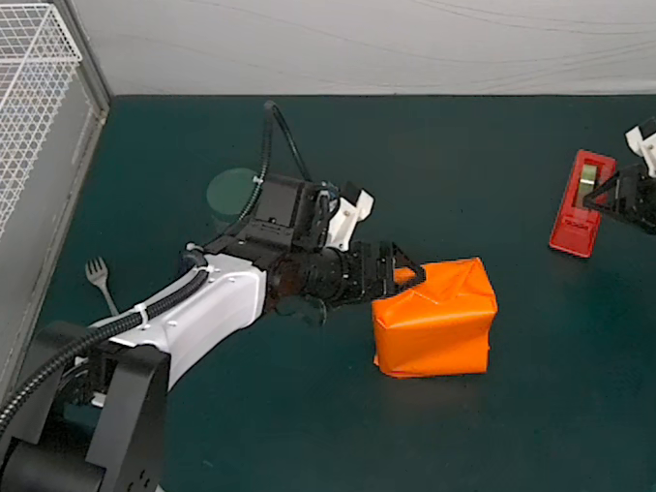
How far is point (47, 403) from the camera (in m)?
0.463
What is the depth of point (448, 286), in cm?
84.6
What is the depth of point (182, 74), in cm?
122.4
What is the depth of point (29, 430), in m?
0.460
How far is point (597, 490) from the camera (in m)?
0.828
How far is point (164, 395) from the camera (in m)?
0.486
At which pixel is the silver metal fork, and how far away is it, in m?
(97, 271), 0.999 m
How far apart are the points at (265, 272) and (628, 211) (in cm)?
47.7
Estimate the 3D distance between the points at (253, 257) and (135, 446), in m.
0.230
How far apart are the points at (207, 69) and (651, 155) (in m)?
0.752
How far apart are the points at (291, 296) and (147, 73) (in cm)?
68.7
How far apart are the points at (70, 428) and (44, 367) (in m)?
0.064
